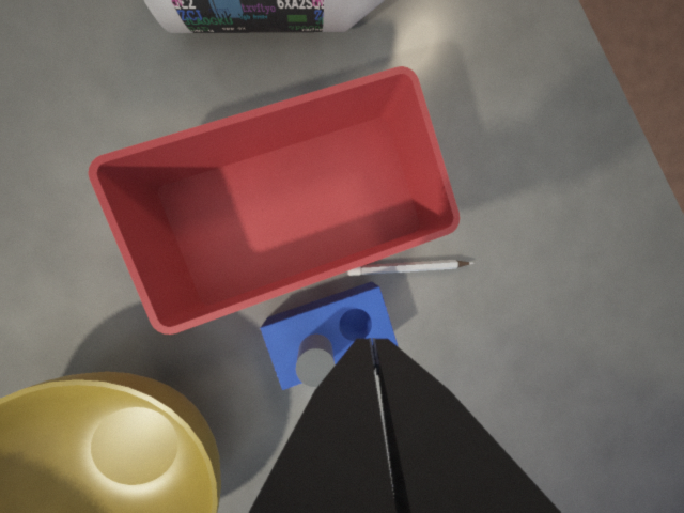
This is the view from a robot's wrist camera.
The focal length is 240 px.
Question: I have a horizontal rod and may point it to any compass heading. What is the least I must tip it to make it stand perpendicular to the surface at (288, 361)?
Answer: Approximately 90°

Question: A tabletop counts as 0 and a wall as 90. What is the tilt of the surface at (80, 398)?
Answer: Approximately 37°

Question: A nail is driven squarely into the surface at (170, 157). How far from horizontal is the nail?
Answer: Approximately 0°

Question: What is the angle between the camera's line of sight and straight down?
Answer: Approximately 6°

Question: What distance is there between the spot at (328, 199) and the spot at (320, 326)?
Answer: Approximately 99 millimeters

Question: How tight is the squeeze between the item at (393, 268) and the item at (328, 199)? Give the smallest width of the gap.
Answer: Approximately 4 millimeters

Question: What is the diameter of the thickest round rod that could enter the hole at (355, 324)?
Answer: Approximately 25 millimeters

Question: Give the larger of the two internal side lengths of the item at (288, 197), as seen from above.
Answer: Approximately 186 millimeters

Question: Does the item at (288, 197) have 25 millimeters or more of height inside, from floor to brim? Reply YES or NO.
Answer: YES

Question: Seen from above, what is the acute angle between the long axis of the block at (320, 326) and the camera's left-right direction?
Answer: Approximately 18°

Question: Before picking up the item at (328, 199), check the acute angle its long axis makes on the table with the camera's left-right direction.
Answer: Approximately 19°

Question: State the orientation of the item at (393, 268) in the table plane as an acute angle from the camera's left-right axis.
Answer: Approximately 3°

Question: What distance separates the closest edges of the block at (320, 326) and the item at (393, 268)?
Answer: Approximately 7 millimeters

